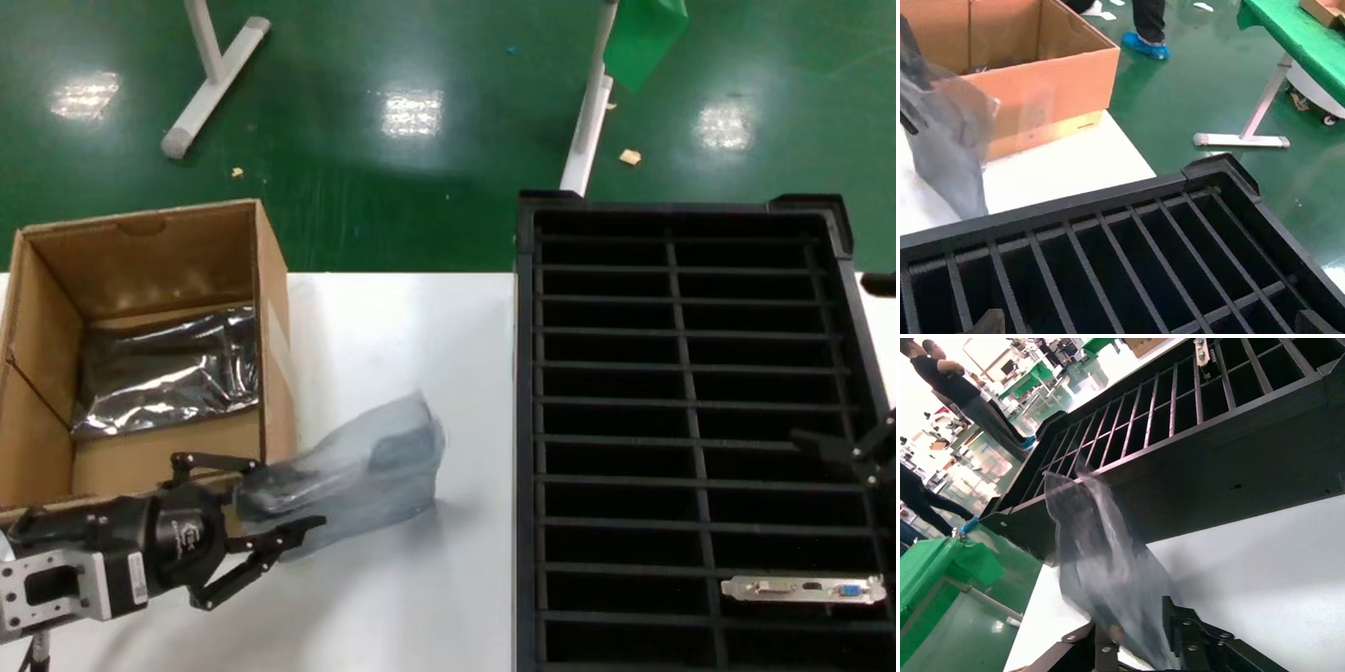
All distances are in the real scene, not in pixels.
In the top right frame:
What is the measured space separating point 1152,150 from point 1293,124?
35.32 inches

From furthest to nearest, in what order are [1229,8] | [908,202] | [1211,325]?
[1229,8]
[908,202]
[1211,325]

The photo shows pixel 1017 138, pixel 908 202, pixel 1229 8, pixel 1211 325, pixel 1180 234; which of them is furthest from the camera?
pixel 1229 8

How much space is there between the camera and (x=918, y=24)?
672 millimetres

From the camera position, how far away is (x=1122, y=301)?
1.339ft

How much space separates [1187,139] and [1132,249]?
159.8 cm

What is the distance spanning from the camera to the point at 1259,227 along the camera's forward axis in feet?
1.538

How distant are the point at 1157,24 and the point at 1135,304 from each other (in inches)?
87.36

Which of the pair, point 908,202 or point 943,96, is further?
point 908,202

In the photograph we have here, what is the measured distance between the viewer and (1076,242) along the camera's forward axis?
415 mm

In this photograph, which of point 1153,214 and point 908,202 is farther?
point 908,202

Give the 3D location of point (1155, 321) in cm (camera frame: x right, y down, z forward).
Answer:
(2.9, 13.2, 36.4)

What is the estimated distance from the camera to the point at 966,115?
0.417 meters

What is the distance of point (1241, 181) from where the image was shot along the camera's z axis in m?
0.498

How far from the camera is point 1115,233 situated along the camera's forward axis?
18.06 inches

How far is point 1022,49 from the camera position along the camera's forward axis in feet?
2.622

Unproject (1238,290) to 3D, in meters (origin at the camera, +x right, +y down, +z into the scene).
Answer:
(0.118, 0.126, 0.428)

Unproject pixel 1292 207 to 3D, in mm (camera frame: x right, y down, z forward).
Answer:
(728, 172, 1788)

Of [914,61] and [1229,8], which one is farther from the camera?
[1229,8]

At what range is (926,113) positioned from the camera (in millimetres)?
451

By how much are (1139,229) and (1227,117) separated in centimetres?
188.4

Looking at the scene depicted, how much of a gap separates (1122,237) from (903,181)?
0.338m

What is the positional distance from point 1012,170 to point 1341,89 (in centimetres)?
94.1
